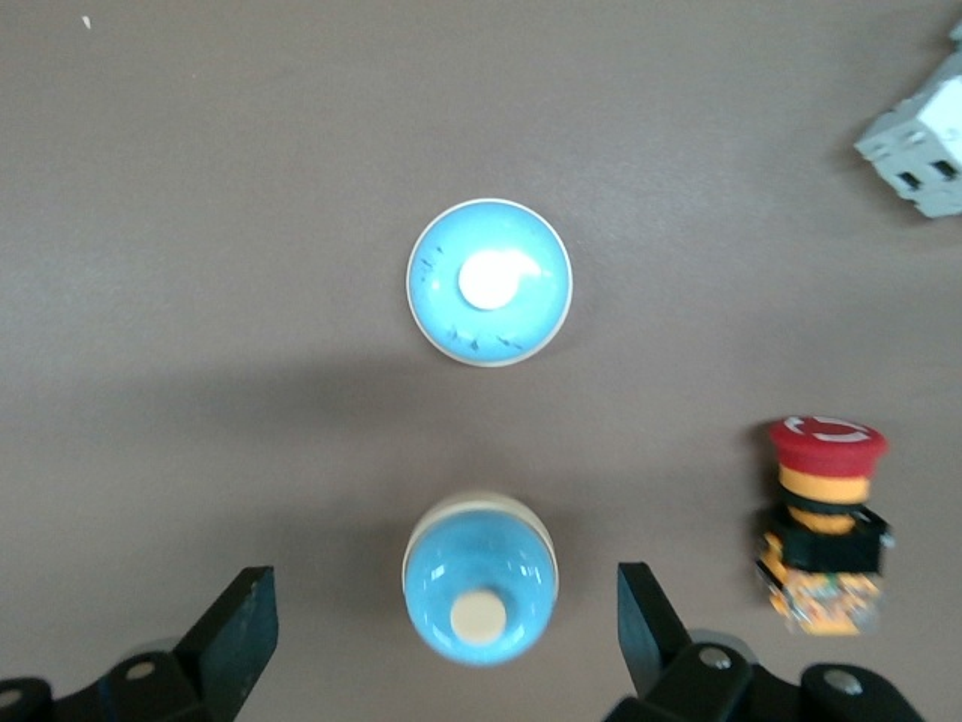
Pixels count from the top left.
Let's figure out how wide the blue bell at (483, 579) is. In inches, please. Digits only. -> 2.2
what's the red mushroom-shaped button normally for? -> stopping a machine in an emergency
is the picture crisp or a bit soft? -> a bit soft and blurry
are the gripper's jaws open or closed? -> open
